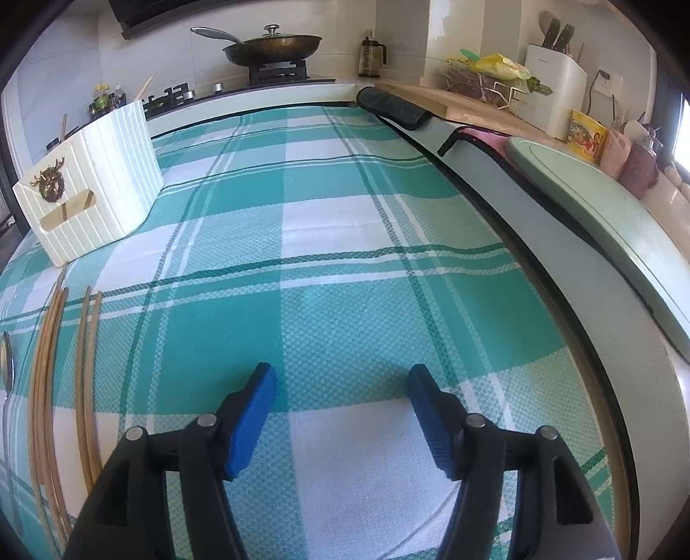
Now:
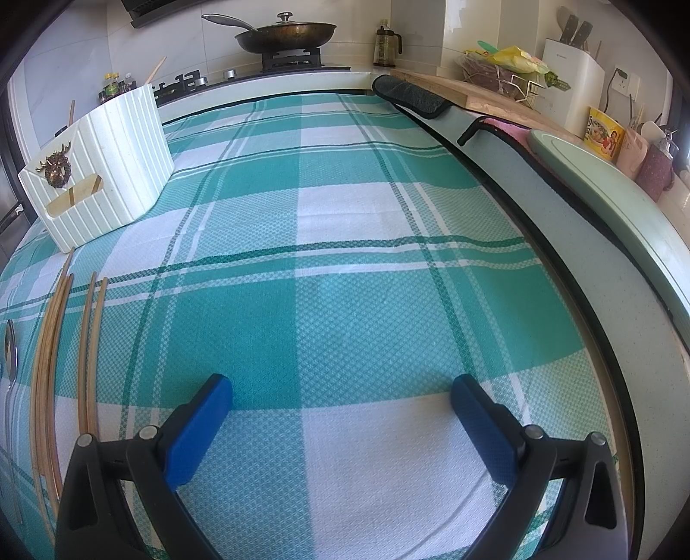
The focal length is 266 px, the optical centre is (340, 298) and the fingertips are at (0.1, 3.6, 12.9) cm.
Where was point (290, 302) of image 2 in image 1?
[276, 313]
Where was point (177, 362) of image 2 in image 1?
[171, 371]
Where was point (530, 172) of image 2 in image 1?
[507, 179]
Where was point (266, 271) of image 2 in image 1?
[253, 283]
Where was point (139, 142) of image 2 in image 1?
[130, 158]
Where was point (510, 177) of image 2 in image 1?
[488, 185]
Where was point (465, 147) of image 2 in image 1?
[445, 157]
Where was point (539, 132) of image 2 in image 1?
[518, 139]
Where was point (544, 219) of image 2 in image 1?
[522, 224]
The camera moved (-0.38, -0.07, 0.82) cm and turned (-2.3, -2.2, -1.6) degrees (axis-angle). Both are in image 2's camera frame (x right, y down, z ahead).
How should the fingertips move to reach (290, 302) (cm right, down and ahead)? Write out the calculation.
In image 1: (276, 313)
Lens distortion: small
Without the rotation = (276, 313) rotated by (2.3, 2.2, 1.6) degrees = (287, 301)
Parallax in x = 287 − 290 = -3 px, too small to triangulate
Depth ≈ 13.8 cm
Right of the camera = (x − centre x) × depth / focal length = (290 − 340) × 13.8 / 266 = -2.6 cm
Down from the camera = (y − centre y) × depth / focal length = (302 − 298) × 13.8 / 266 = 0.2 cm
From the fingertips = (right, down, depth) − fingertips = (-2.6, 0.2, 13.8) − (0.1, 3.6, 12.9) = (-2.7, -3.4, 0.9) cm
Would the fingertips close on that exact spot? no
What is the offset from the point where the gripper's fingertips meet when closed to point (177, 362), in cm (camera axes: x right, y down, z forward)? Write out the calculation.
In image 1: (171, 371)
Lens distortion: too large to triangulate
Depth ≈ 11.6 cm
Right of the camera ≈ -8.4 cm
Down from the camera ≈ 3.3 cm
From the fingertips = (right, down, depth) − fingertips = (-8.4, 3.3, 11.6) − (0.1, 3.6, 12.9) = (-8.5, -0.3, -1.3) cm
Would the fingertips close on that exact spot? no
